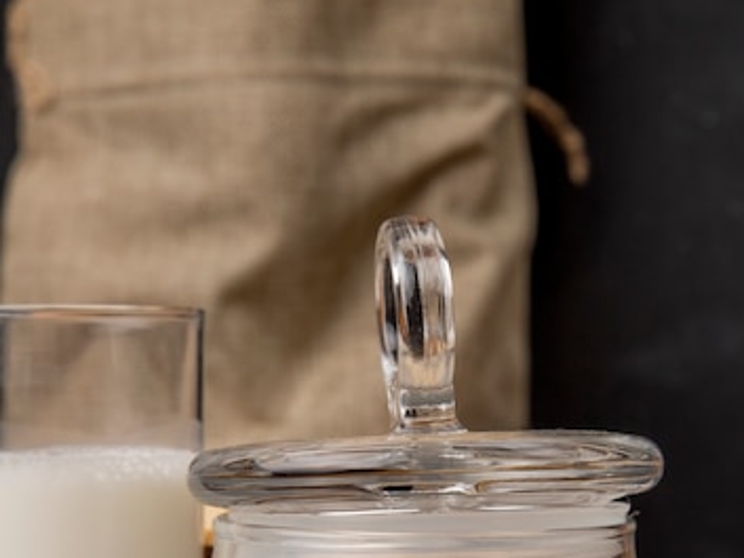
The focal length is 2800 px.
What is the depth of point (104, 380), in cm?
62.3
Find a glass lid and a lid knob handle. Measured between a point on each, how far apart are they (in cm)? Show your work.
Glass lid: pixel (426, 424), depth: about 55.7 cm
Lid knob handle: pixel (416, 325), depth: about 55.1 cm
Difference across the image: about 1.9 cm
Depth difference = 55.7 - 55.1 = 0.6 cm
Straight-line distance = sqrt(difference across the image^2 + depth difference^2) = sqrt(1.9^2 + 0.6^2) = 2.0 cm
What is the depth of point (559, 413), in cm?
105.7
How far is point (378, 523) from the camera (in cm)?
54.8
